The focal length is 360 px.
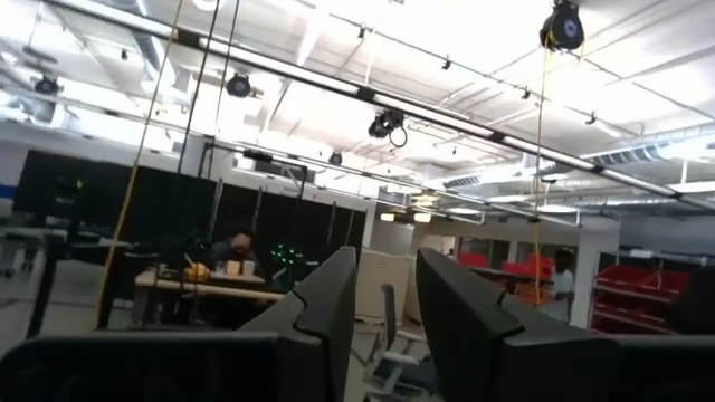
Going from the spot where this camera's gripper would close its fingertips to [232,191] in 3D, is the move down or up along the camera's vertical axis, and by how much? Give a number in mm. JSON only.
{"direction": "up", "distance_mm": 143}

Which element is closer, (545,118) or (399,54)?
(399,54)

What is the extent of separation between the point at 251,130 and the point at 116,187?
2681 mm

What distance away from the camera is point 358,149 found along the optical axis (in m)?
5.351

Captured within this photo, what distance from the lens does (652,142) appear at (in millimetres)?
3947

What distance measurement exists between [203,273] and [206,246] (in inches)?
14.23

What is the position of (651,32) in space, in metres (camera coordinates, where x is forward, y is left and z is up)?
(2.613, -2.131, 1.257)

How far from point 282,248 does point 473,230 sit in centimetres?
286.5

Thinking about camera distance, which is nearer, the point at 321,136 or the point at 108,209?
the point at 108,209

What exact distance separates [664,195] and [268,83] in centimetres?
492.5

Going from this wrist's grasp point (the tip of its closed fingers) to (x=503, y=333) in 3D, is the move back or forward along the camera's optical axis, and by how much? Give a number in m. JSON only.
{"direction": "back", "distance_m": 0.049}

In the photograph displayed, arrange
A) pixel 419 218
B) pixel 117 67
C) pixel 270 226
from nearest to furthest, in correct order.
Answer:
pixel 270 226
pixel 117 67
pixel 419 218

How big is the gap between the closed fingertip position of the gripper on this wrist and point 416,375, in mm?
2731

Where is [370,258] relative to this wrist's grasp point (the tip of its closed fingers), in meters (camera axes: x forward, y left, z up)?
(4.979, -0.133, -0.734)

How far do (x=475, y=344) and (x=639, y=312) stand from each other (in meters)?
5.711

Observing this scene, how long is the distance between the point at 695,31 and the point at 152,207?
13.849ft

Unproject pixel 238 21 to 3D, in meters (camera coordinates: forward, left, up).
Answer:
(3.264, 1.106, 1.666)

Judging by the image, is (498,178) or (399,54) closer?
(399,54)

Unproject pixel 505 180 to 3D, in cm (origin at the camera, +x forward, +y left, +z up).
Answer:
(514.5, -207.3, 35.0)

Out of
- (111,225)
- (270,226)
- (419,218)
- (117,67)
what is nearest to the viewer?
(111,225)

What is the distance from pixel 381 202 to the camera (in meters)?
5.190

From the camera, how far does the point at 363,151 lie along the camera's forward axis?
535.5cm

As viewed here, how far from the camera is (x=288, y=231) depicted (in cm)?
353.2

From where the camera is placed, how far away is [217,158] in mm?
4152

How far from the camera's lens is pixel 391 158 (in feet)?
17.610

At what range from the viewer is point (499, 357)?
0.061 m

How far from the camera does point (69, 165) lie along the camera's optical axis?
2395mm
